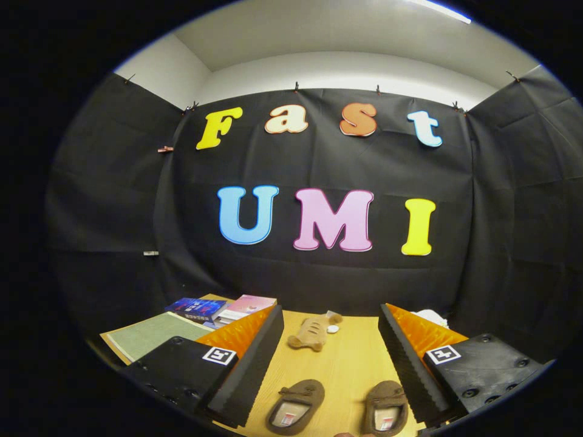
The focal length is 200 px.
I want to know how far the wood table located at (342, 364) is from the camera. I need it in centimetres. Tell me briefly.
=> The wood table located at (342, 364) lies at roughly 40.6 centimetres from the camera.
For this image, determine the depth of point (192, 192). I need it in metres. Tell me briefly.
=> In this image, the depth of point (192, 192) is roughly 1.075 metres.
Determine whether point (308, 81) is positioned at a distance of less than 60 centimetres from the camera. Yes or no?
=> No
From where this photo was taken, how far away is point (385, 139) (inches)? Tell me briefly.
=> The distance between the lens and point (385, 139) is 34.5 inches.
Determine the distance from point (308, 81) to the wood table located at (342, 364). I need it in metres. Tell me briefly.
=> Point (308, 81) and the wood table located at (342, 364) are 1.698 metres apart.
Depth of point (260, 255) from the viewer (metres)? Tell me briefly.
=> Point (260, 255) sits 0.953 metres from the camera.
